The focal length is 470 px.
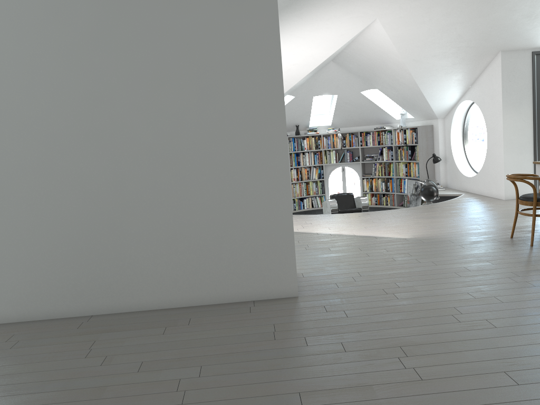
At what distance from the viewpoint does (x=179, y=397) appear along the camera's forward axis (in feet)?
7.92

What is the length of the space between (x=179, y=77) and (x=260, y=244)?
146 cm

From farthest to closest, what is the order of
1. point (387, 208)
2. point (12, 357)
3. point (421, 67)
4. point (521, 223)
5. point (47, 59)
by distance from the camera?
point (387, 208) → point (421, 67) → point (521, 223) → point (47, 59) → point (12, 357)

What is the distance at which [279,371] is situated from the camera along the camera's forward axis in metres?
2.60

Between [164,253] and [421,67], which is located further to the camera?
[421,67]

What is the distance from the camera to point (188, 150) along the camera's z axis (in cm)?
365

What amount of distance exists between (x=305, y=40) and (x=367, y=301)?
4485mm

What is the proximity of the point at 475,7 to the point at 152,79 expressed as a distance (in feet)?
16.5

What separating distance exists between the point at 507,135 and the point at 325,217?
334cm

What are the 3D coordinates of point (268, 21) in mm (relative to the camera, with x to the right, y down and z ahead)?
(-14, -1284, 3591)

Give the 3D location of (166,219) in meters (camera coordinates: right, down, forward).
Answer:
(-0.82, 0.24, 3.70)

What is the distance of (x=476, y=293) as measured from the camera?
141 inches

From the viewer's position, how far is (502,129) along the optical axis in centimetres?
774

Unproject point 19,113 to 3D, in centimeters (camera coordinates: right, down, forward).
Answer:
(-191, -57, 356)

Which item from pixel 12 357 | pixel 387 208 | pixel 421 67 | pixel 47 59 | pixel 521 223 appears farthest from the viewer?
pixel 387 208

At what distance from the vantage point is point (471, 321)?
3.07 meters

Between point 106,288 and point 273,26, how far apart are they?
2439mm

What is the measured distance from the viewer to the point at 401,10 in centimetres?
640

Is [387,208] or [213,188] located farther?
[387,208]

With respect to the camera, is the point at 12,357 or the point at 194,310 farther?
the point at 194,310

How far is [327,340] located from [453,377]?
0.80 m

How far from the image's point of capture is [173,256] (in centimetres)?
373

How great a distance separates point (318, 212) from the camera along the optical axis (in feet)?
39.5
